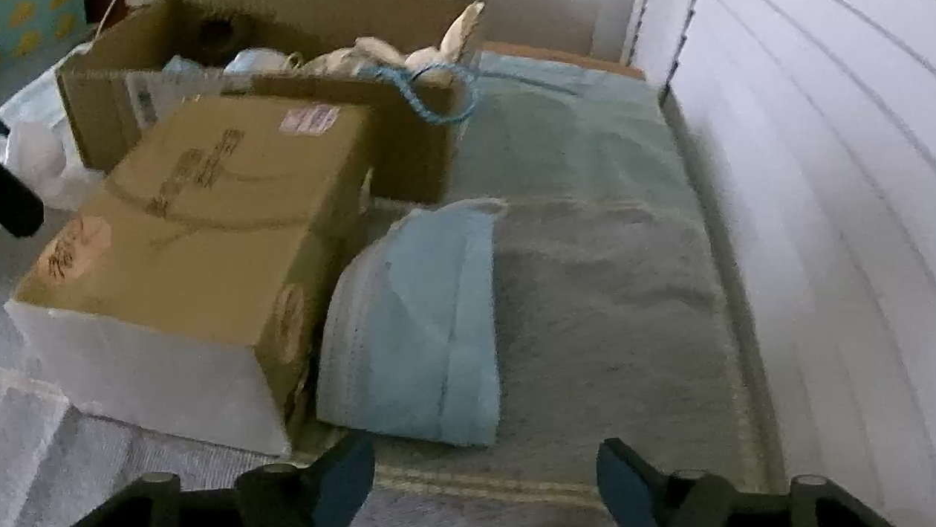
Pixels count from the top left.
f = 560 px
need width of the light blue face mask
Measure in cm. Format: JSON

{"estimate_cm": 5.5}

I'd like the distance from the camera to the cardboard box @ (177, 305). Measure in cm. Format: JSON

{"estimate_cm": 13.2}

